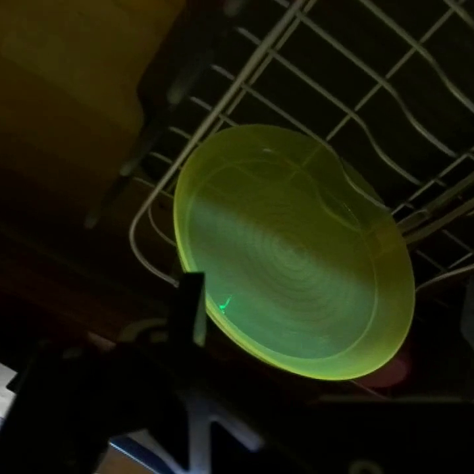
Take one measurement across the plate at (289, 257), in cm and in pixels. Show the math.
Actual size ≈ 18.1 cm
Opposite edges: (192, 154), (393, 355)
Size in pixels = √((393 − 192)² + (355 − 154)²) = 284 px
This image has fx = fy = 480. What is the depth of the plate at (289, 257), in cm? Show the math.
Distance = focal length × actual size / size in pixels = 480 × 18.1 / 284 = 30.6 cm
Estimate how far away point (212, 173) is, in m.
0.32
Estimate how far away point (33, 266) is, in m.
0.37
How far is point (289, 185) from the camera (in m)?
0.36
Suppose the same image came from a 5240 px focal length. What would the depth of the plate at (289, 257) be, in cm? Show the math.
Distance = focal length × actual size / size in pixels = 5240 × 18.1 / 284 = 334.0 cm
